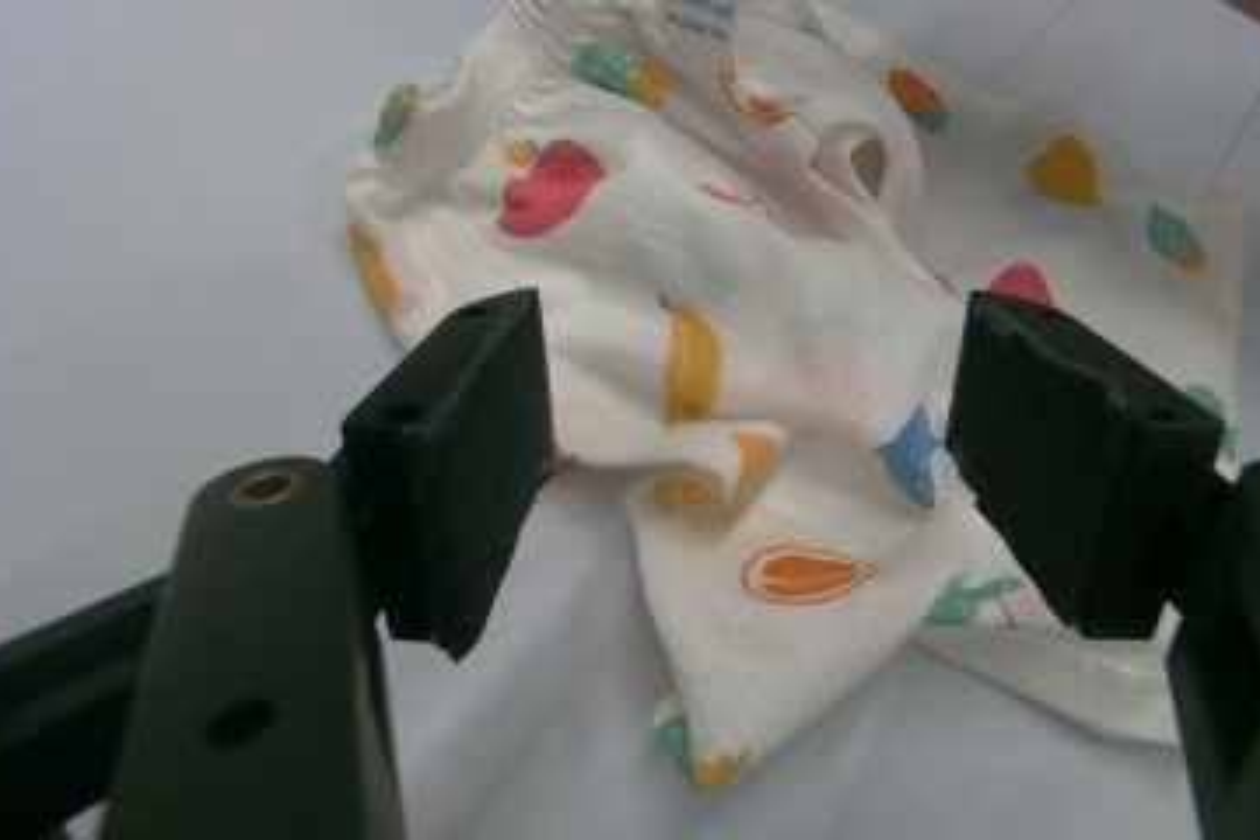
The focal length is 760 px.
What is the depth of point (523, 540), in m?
0.162
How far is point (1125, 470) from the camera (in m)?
0.078
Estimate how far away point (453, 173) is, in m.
0.203
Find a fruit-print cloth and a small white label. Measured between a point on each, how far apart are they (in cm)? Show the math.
Fruit-print cloth: at (754, 215), depth ≈ 19.1 cm
Small white label: at (698, 33), depth ≈ 20.8 cm
Difference in the image plane ≈ 5.7 cm
Depth difference = 20.8 - 19.1 = 1.7 cm
Straight-line distance = √(difference in the image plane² + depth difference²) = √(5.7² + 1.7²) = 5.9 cm
